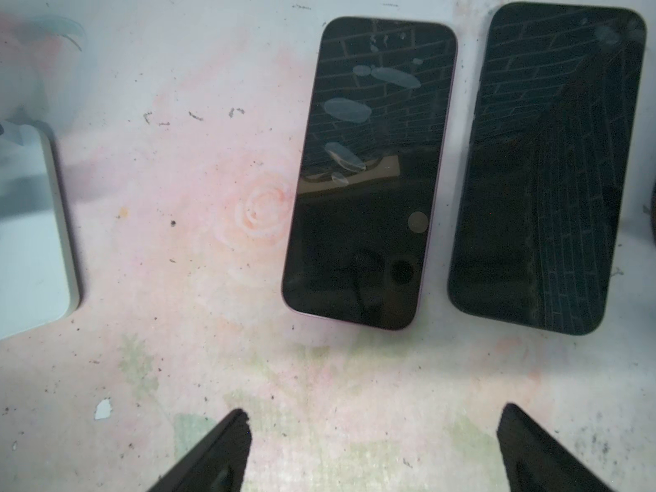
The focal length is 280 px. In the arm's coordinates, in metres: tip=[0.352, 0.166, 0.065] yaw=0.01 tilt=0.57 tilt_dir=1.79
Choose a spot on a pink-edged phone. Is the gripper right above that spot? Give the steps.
Pink-edged phone: pixel (370, 172)
Going straight down, the gripper lands at: (380, 374)
Error right in the picture ≈ -0.004 m
Error up in the picture ≈ 0.096 m
Picture right, in the arm's axes = (cos(yaw), sin(yaw)) = (cos(0.01), sin(0.01)) = (1.000, 0.010)
Picture up, in the arm's axes = (-sin(yaw), cos(yaw)) = (-0.010, 1.000)
Move = error right * picture right + error up * picture up = -0.004 * (1.000, 0.010) + 0.096 * (-0.010, 1.000) = (-0.005, 0.096) m
Target = tip + move = (0.352, 0.166) + (-0.005, 0.096) = (0.347, 0.262) m
Length of the move = sqrt((-0.005)^2 + 0.096^2) = 0.096 m
Lined up (within 0.02 m)? 0.096 >= 0.02, so no
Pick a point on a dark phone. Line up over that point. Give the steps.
Dark phone: pixel (547, 172)
Going straight down, the gripper lands at: (380, 374)
Error right in the picture ≈ 0.082 m
Error up in the picture ≈ 0.093 m
Picture right, in the arm's axes = (cos(yaw), sin(yaw)) = (cos(0.01), sin(0.01)) = (1.000, 0.010)
Picture up, in the arm's axes = (-sin(yaw), cos(yaw)) = (-0.010, 1.000)
Move = error right * picture right + error up * picture up = 0.082 * (1.000, 0.010) + 0.093 * (-0.010, 1.000) = (0.081, 0.094) m
Target = tip + move = (0.352, 0.166) + (0.081, 0.094) = (0.433, 0.260) m
Length of the move = sqrt(0.081^2 + 0.094^2) = 0.124 m
Lined up already (within 0.02 m)? 0.124 >= 0.02, so no
